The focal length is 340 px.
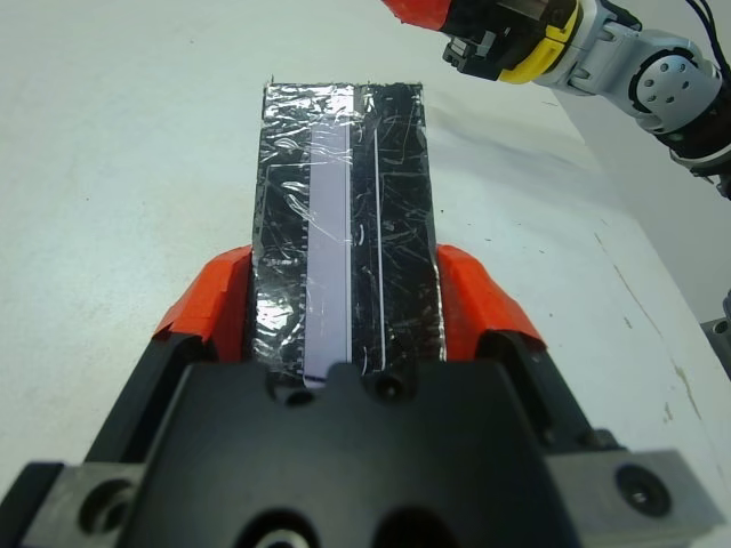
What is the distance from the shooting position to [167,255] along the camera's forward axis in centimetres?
13.2

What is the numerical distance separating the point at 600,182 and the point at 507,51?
6.01 inches

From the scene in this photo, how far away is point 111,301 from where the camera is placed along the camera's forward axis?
0.114 metres

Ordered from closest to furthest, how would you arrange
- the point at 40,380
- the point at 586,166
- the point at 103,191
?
1. the point at 40,380
2. the point at 103,191
3. the point at 586,166

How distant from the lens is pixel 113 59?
21.3cm

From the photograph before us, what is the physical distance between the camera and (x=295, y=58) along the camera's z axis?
290 mm

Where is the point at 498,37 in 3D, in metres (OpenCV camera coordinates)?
(0.091, -0.147, 0.200)

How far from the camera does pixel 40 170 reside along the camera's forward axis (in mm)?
142

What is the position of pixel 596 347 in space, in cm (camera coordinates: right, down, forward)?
(11.9, 2.8, 16.1)

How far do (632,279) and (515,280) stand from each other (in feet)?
0.298

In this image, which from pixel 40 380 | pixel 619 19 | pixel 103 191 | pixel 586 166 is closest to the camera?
pixel 40 380

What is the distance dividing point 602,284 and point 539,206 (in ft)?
0.225

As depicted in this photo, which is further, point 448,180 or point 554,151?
point 554,151

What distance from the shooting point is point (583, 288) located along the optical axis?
0.615ft

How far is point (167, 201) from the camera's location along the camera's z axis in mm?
149

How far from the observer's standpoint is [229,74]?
0.788 feet

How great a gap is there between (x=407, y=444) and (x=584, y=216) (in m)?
0.261

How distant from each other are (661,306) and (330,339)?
0.210m

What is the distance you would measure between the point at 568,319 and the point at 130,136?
0.234 metres

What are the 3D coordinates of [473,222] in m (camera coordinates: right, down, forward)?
(0.076, -0.038, 0.201)

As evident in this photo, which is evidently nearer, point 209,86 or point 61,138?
point 61,138

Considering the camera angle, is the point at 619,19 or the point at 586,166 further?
the point at 586,166

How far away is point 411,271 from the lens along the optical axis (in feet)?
0.361
